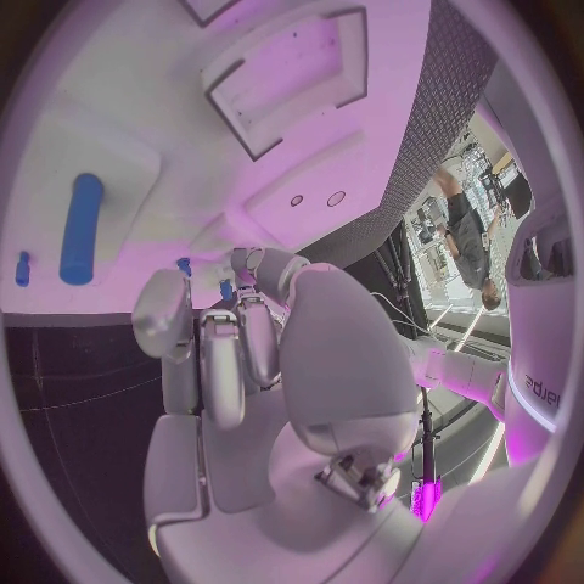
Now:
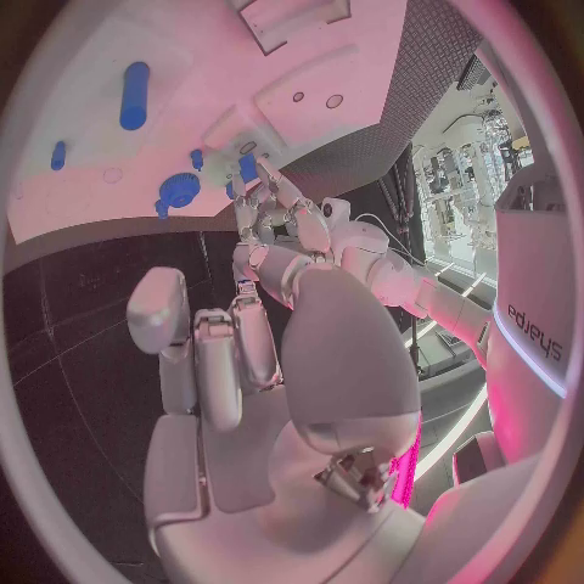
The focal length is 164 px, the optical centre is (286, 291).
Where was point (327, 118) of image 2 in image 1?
[327, 216]
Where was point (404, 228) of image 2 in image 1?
[404, 294]
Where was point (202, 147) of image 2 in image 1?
[190, 256]
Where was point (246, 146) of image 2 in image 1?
[239, 253]
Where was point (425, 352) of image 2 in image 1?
[435, 403]
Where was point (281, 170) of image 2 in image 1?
hidden
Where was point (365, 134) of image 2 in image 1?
[363, 219]
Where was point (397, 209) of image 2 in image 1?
[395, 277]
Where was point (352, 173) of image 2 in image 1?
[349, 254]
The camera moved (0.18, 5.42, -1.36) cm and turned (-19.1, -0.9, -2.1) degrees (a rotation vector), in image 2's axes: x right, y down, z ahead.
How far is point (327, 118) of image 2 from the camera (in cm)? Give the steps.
In image 1: (327, 216)
Lens distortion: too large to triangulate
Depth by eye ≈ 17.0 cm
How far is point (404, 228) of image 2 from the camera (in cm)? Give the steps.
In image 1: (404, 294)
Lens distortion: too large to triangulate
Depth by eye ≈ 55.9 cm
